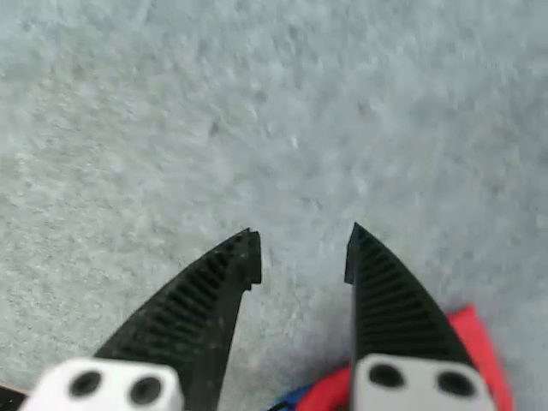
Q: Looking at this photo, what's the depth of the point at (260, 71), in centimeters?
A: 22.7 centimeters.
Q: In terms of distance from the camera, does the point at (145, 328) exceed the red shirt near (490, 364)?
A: No.
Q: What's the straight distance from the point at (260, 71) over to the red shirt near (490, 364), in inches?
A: 10.2 inches.
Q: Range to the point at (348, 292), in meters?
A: 0.273 meters.
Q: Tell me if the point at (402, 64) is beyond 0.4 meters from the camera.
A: No.
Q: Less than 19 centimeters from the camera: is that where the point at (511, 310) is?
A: No.
